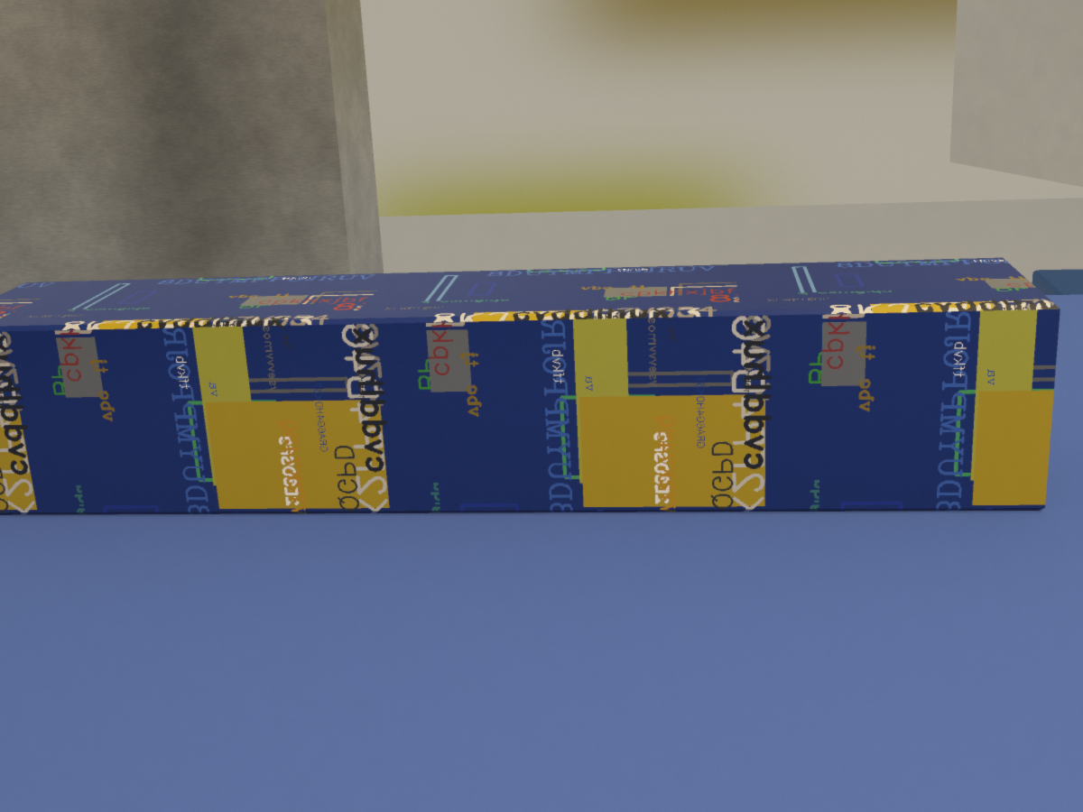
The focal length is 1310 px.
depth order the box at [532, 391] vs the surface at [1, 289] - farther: surface at [1, 289]
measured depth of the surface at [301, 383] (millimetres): 234
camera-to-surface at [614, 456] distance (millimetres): 232
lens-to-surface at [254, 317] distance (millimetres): 234
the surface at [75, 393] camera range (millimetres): 239
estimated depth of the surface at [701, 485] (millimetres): 232
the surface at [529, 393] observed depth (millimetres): 230
